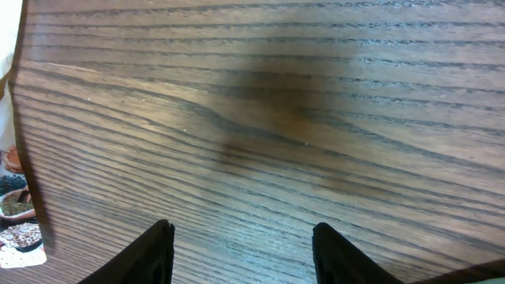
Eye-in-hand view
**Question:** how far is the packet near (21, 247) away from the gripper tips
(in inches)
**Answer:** It measures 5.8 inches.

